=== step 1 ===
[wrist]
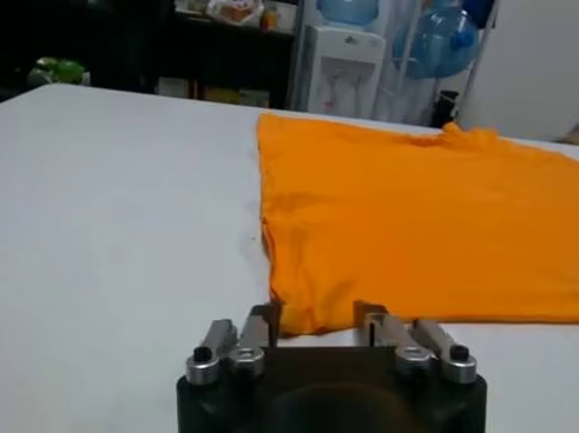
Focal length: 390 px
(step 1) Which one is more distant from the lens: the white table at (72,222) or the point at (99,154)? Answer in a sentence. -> The point at (99,154) lies farther out.
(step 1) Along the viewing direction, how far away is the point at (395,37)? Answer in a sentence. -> The depth is 178 cm.
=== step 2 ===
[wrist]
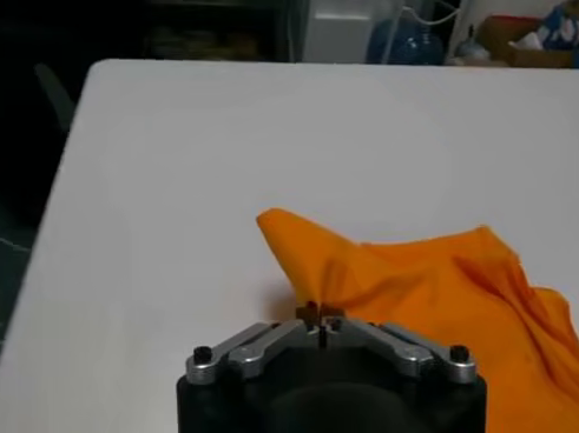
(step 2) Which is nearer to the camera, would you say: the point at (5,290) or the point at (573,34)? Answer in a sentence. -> The point at (5,290) is closer.
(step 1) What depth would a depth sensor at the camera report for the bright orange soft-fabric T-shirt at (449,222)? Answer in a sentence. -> It's roughly 36 cm from the lens.
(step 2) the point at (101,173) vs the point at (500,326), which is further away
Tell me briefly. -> The point at (101,173).
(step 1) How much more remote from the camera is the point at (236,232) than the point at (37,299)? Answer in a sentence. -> The point at (236,232) sits 9 cm further back.
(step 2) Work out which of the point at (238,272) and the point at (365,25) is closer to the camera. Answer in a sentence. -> It looks like the point at (238,272) is nearer.
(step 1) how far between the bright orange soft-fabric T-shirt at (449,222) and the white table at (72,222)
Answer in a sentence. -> I get 32 cm.
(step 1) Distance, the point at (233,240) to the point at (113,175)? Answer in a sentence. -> My estimate is 15 cm.
